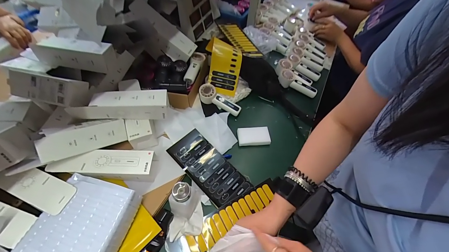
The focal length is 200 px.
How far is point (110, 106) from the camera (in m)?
0.520
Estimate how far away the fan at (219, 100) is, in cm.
71.1
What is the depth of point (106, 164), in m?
0.485
